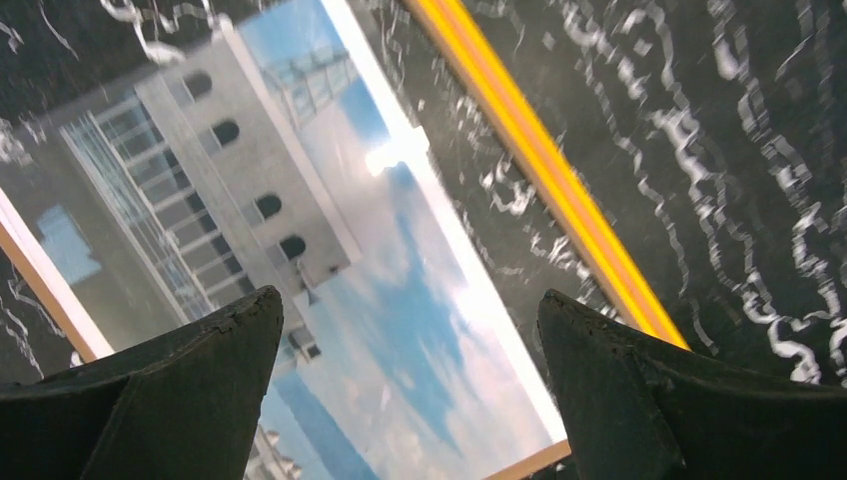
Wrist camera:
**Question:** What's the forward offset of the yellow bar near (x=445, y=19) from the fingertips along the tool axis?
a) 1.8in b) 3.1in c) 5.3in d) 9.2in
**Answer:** d

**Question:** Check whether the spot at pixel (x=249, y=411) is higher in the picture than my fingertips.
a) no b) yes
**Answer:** a

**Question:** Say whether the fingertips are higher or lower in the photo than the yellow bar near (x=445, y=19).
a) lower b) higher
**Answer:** a

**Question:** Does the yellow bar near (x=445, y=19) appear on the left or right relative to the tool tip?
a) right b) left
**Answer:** a

